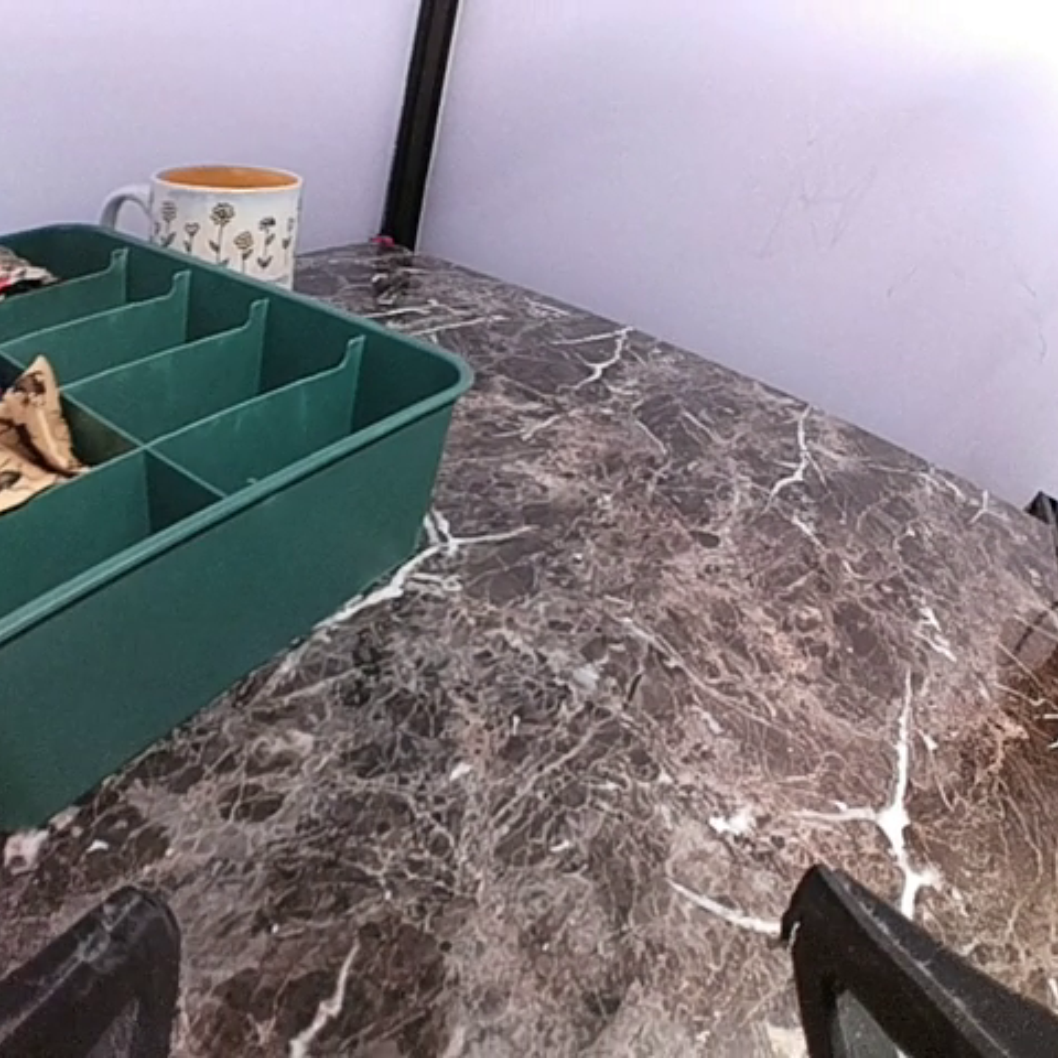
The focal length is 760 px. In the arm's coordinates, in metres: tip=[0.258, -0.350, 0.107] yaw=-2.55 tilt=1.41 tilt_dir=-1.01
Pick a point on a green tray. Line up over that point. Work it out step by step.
Green tray: at (258, 430)
Where the gripper would land: below the picture
Offset right in the picture ≈ -0.077 m
Offset up in the picture ≈ 0.204 m
Picture right, in the arm's axes = (cos(yaw), sin(yaw)) = (cos(-2.55), sin(-2.55)) = (-0.830, -0.558)
Picture up, in the arm's axes = (-sin(yaw), cos(yaw)) = (0.558, -0.830)
Move = offset right × picture right + offset up × picture up = -0.077 × (-0.830, -0.558) + 0.204 × (0.558, -0.830) = (0.178, -0.126) m
Target = tip + move = (0.258, -0.350) + (0.178, -0.126) = (0.436, -0.476) m
Length of the move = √(0.178² + (-0.126)²) = 0.218 m
Lined up before the move (within 0.02 m)? 0.218 ≥ 0.02, so no
